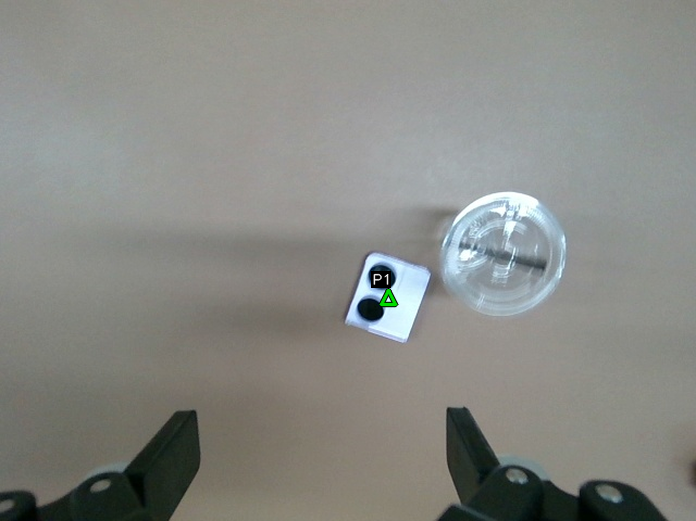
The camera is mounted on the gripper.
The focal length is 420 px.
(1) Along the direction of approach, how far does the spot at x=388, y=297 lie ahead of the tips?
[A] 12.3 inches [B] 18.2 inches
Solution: A
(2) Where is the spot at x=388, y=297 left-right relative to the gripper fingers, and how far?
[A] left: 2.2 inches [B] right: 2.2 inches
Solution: B
